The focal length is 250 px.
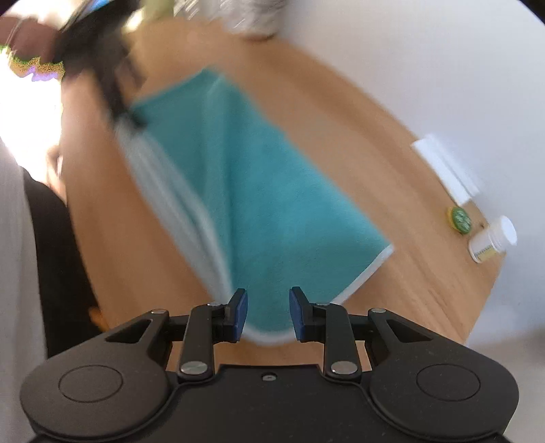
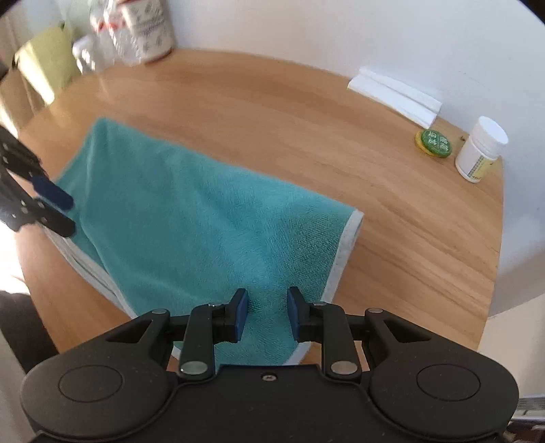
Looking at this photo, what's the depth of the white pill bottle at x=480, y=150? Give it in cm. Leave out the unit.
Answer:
16.8
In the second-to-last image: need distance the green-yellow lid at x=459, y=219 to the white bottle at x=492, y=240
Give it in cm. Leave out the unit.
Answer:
5.6
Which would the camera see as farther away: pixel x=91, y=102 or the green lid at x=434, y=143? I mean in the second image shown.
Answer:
pixel x=91, y=102
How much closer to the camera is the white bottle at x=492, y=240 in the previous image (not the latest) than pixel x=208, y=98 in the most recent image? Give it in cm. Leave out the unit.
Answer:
6.0
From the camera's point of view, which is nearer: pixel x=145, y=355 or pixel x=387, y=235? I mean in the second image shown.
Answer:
pixel x=145, y=355
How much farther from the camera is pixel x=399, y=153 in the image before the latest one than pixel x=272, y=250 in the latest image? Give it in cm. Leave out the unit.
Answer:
15.1
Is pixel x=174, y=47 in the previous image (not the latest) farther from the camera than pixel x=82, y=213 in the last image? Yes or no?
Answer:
Yes
